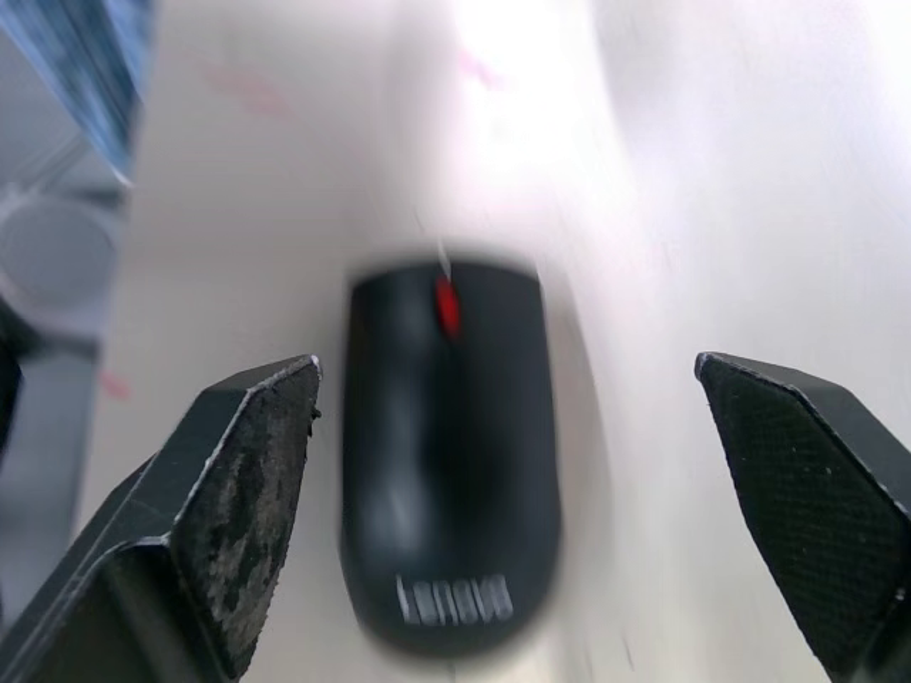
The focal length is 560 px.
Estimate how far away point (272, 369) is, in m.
0.088
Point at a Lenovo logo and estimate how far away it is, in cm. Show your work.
Pixel: (466, 601)
Endpoints: (399, 601), (510, 599)
Apparent size = √((510 − 399)² + (601 − 599)²) = 111 px
Real size ≈ 2.7 cm
Depth = focal length × real size ÷ apparent size = 560 × 2.7 ÷ 111 = 13.6 cm
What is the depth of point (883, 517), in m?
0.059
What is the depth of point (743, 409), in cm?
8.7
